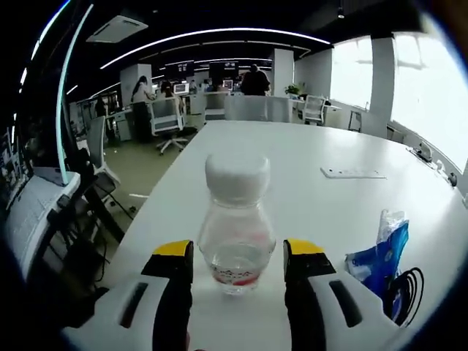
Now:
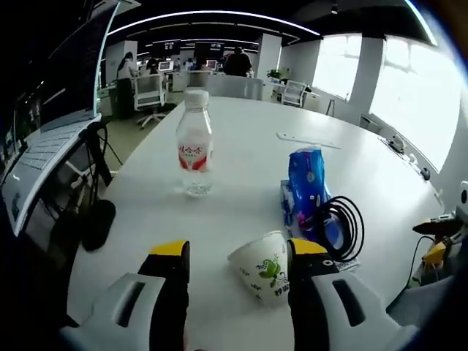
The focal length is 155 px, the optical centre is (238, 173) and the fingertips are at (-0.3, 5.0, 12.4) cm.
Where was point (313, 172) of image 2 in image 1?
[392, 250]
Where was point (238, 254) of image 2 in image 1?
out of view
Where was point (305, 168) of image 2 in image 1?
[385, 249]
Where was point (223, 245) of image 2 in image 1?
out of view
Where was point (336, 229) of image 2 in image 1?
[399, 300]
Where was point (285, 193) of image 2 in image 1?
[350, 268]
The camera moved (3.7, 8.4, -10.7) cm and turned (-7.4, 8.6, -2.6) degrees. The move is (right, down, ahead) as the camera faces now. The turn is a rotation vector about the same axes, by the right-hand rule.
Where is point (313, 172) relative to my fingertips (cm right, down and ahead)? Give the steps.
Same point in image 1: (392, 250)
Lens distortion: too large to triangulate
Estimated depth ~ 24.0 cm
Right of the camera ~ 12.6 cm
Down from the camera ~ -0.3 cm
Offset = (right, down, depth) - fingertips = (12.6, -0.3, 24.0) - (-0.3, 5.0, 12.4) = (12.9, -5.3, 11.6) cm
If I closed now, would that point be between the fingertips? no
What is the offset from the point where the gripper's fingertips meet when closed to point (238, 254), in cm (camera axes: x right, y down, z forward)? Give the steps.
Same point in image 1: out of view, so can't triangulate
Estimated depth ~ 14.7 cm
Right of the camera ~ 0.0 cm
Down from the camera ~ 8.5 cm
Offset = (right, down, depth) - fingertips = (0.0, 8.5, 14.7) - (-0.3, 5.0, 12.4) = (0.3, 3.5, 2.3) cm
If I closed now, would that point be between the fingertips? no
